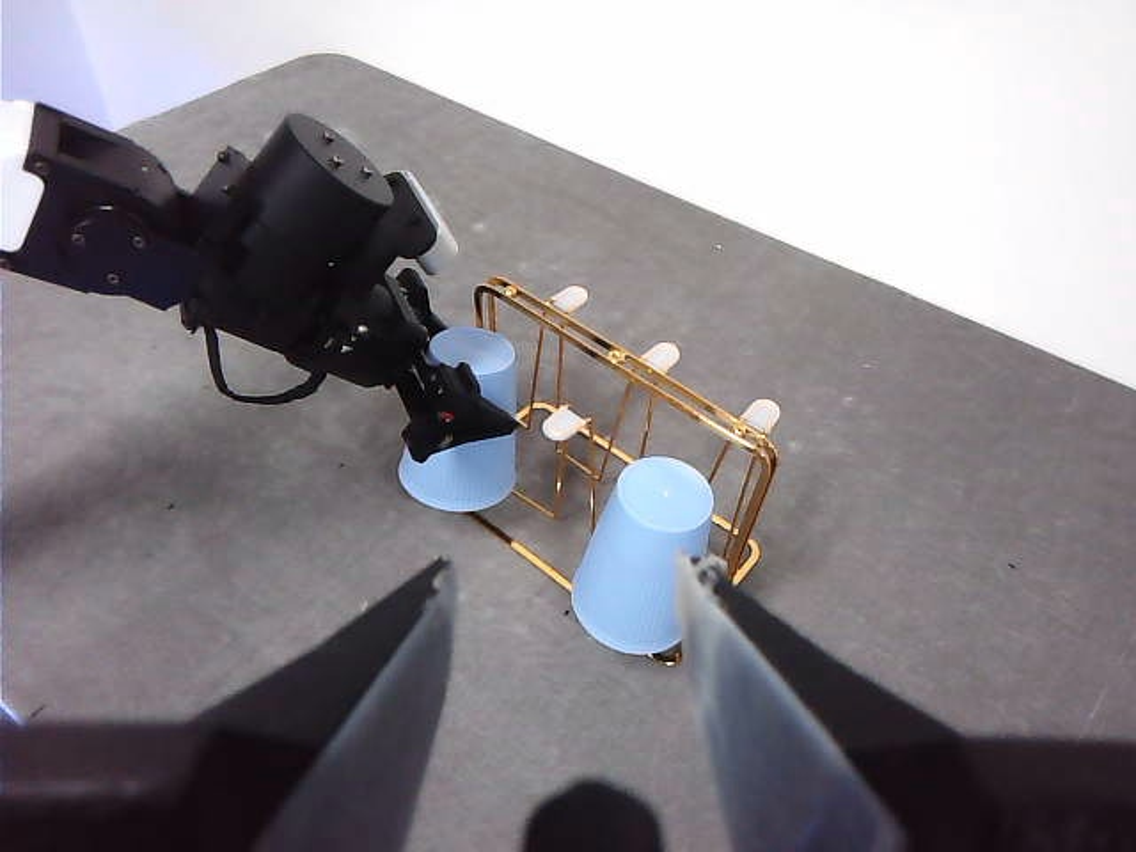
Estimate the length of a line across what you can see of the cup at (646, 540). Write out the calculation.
Physical size ≈ 12.4 cm
Opposite edges: (615, 648), (671, 459)
Apparent size = √((671 − 615)² + (648 − 459)²) = 197 px
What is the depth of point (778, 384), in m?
0.73
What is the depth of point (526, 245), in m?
0.83
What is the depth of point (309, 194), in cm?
38.1
